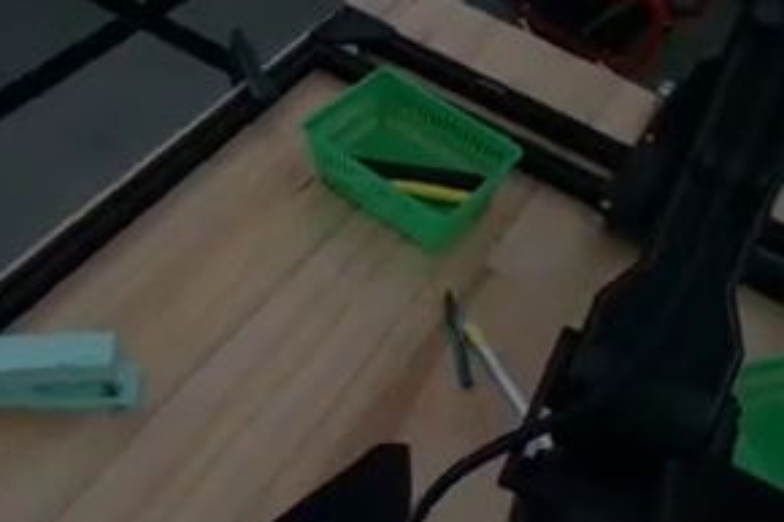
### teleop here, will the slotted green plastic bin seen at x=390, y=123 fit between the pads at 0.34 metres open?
Yep.

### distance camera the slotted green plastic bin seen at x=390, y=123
0.782 metres.

